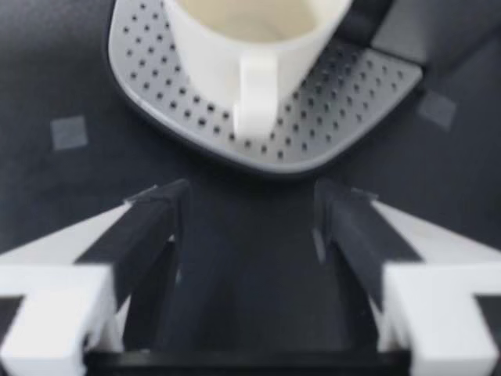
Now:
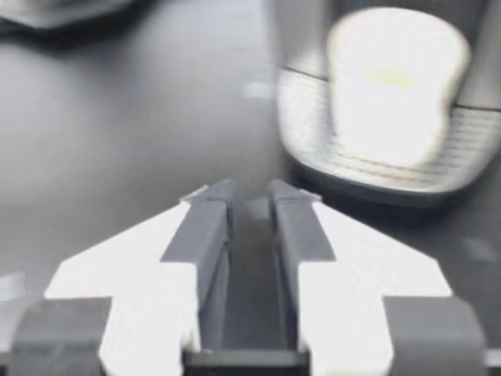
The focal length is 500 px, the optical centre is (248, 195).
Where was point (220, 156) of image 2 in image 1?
[11, 37]
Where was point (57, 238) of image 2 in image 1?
out of view
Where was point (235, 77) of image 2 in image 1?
out of view
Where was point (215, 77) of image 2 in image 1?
out of view
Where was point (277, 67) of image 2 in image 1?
out of view
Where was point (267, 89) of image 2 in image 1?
out of view
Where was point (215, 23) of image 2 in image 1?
out of view
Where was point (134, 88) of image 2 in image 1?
out of view
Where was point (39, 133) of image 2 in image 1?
out of view
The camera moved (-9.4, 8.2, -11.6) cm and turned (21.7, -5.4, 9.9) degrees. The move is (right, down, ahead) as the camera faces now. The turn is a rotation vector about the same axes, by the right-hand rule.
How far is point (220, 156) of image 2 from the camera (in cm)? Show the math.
In image 1: (11, 37)
Lens distortion: small
Without the rotation = (11, 37) rotated by (-21.7, 5.4, -9.9) degrees = (67, 269)
Parallax in x = 67 - 220 = -153 px
Pixels from centre = 67 - 248 = -181 px
Depth = (focal length * move right - pixels from centre * move ahead) / parallax = (500 * (-9.4) - (-181) * (-11.6)) / (-153) = (-4700 - 2099.6) / (-153) = -6799.6 / (-153) = 44.4 cm
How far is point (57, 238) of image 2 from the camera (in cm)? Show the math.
In image 1: out of view, so can't triangulate
Estimated depth ≈ 40.2 cm
